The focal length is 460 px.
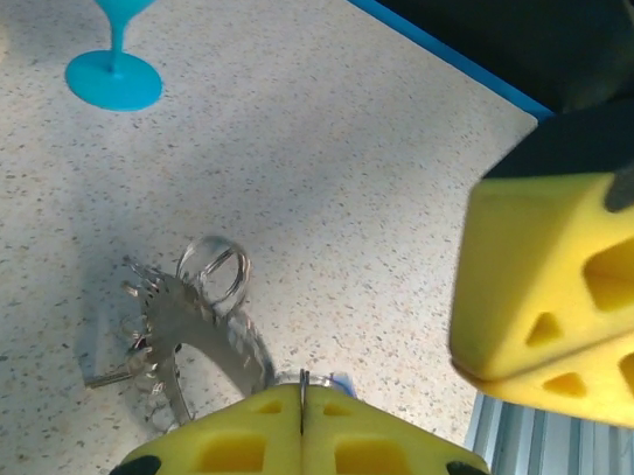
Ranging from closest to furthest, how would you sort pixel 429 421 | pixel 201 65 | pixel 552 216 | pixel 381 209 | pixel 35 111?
pixel 552 216 < pixel 429 421 < pixel 35 111 < pixel 381 209 < pixel 201 65

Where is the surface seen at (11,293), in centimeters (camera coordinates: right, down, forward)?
(-17.1, 3.1, 24.4)

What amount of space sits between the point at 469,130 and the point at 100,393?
45.8 cm

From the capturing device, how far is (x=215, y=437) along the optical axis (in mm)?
70

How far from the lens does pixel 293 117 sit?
0.424 m

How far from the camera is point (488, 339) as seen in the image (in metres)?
0.078

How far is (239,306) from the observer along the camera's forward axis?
274 millimetres

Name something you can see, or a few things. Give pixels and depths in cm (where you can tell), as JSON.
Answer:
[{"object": "keyring", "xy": [190, 328]}, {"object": "thin key blade", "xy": [108, 378], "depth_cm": 23.8}]

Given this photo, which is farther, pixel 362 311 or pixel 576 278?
pixel 362 311

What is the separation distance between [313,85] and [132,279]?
0.283 metres

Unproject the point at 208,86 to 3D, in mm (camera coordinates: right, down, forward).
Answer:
(-98, -135, 406)

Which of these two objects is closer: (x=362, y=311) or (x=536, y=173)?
(x=536, y=173)

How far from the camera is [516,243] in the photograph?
0.076m

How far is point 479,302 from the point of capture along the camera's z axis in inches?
3.24

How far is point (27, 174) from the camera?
0.290 metres

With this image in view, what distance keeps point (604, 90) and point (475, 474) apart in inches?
27.27

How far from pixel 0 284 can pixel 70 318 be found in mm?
43

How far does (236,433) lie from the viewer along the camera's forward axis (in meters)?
0.071
